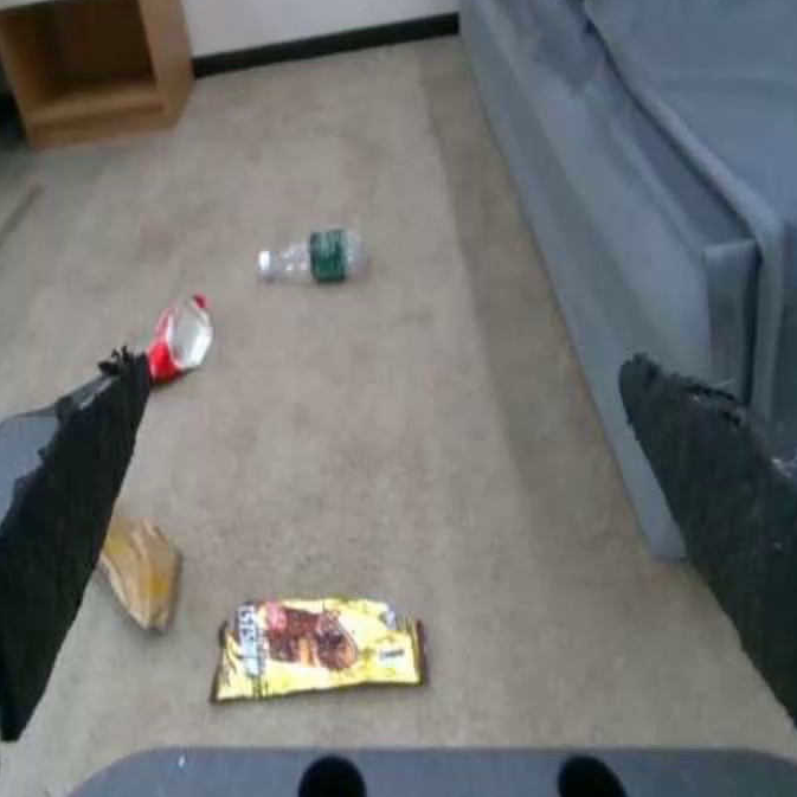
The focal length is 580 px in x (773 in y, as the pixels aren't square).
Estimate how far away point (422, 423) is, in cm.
73.8
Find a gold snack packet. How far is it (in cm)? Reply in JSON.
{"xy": [293, 644], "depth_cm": 55.9}
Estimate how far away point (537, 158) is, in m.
0.871
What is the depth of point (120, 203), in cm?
127.5
